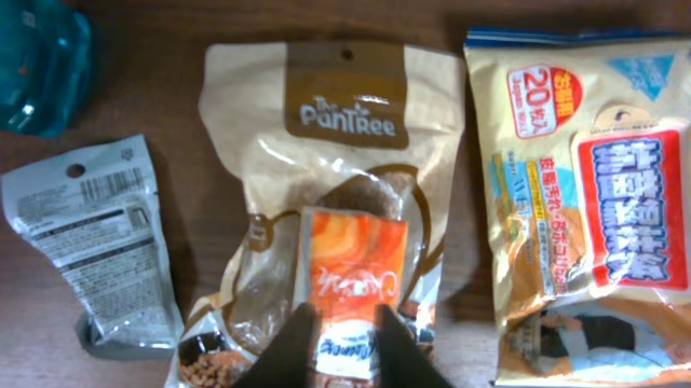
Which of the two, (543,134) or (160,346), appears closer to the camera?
(543,134)

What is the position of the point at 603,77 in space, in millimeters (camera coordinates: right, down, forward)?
(135, -60, 180)

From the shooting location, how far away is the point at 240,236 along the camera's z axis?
226 mm

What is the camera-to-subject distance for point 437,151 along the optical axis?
210mm

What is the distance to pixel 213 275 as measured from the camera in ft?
0.747

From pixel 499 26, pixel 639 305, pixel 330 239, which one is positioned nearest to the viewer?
pixel 330 239

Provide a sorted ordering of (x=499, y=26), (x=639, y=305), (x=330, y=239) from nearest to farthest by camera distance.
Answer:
1. (x=330, y=239)
2. (x=639, y=305)
3. (x=499, y=26)

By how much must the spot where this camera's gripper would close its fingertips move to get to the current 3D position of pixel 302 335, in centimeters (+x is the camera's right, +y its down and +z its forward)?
(-1.0, 0.1, -0.8)

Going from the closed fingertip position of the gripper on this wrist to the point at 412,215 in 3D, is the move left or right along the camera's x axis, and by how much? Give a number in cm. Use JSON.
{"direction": "right", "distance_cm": 4.0}

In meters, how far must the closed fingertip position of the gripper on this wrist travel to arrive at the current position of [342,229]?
0.072

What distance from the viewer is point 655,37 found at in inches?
7.18

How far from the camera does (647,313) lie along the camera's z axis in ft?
0.612

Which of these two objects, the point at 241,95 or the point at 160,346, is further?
the point at 160,346

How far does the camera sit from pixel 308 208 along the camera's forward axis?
0.170m

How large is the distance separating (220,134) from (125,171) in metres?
0.078

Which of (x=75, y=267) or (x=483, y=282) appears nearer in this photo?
(x=75, y=267)

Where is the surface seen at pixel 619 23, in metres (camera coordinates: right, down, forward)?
(0.177, -0.109, 0.222)

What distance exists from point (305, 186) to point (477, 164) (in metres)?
0.118

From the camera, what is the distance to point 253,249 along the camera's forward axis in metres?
0.184

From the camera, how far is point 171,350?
0.229 meters

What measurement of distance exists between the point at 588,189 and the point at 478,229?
0.214 ft

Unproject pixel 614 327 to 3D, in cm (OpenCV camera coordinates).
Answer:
(14.9, 7.4, 19.0)

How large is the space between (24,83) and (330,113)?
15.6 cm

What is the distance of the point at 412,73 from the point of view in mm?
207

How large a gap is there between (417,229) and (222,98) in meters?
0.126

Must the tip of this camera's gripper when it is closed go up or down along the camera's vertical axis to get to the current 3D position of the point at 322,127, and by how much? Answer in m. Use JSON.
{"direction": "up", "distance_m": 0.068}

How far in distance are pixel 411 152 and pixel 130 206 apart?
16.8 centimetres
